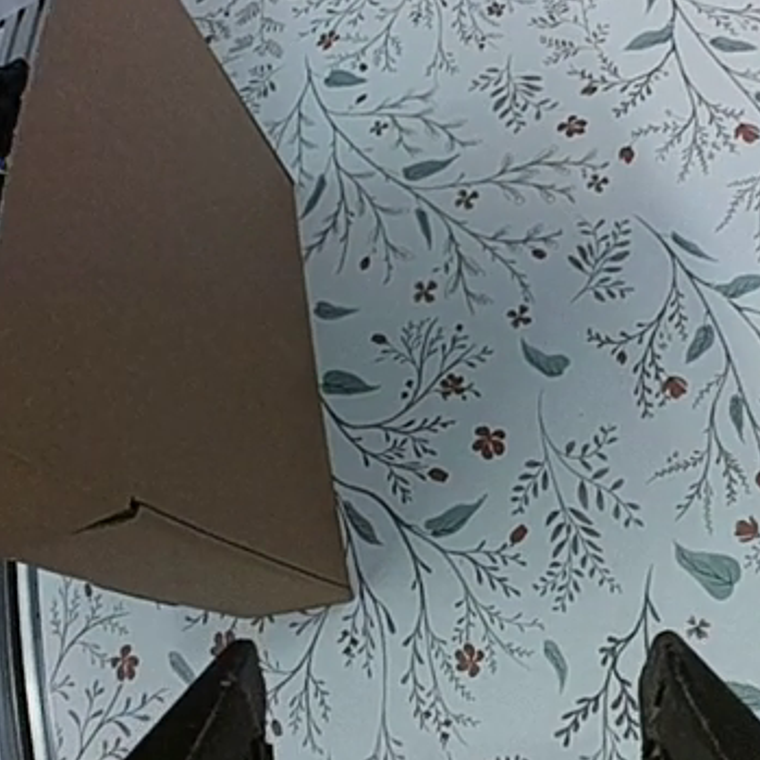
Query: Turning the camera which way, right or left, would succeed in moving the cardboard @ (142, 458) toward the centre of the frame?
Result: left
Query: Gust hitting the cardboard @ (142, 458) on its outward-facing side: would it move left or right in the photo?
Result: right
